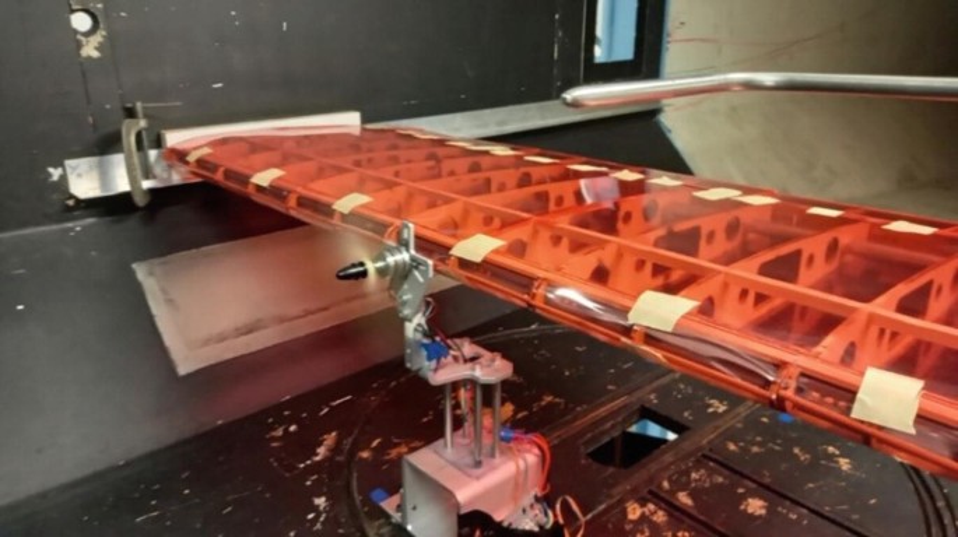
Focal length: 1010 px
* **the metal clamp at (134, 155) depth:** 119.1 cm
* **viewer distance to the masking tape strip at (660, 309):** 73.9 cm
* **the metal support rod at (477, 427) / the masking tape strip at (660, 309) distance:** 33.6 cm
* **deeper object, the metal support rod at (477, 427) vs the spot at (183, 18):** the spot at (183, 18)
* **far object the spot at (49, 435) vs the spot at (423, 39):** the spot at (423, 39)
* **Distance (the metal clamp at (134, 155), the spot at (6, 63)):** 16.8 cm
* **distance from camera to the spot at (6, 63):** 111.9 cm
